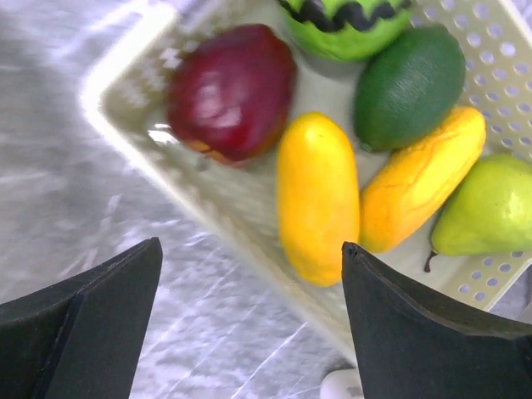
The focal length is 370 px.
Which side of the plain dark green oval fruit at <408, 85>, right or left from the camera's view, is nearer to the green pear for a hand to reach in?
right
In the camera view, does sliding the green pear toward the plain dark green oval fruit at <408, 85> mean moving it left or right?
left
